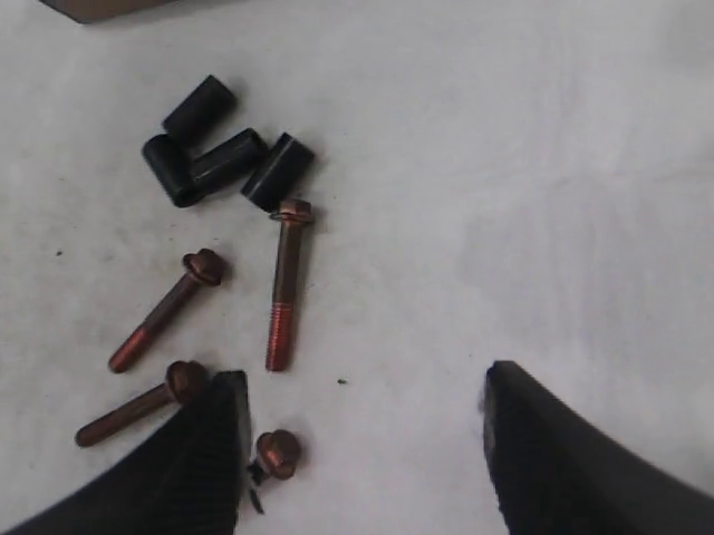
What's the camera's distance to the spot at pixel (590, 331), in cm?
20.4 cm
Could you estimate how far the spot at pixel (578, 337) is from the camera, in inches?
8.1 in
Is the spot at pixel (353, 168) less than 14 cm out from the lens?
No
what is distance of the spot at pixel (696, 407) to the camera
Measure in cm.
18.8 cm
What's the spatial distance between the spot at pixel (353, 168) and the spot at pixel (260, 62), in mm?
79 mm
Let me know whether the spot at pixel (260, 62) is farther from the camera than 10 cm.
Yes
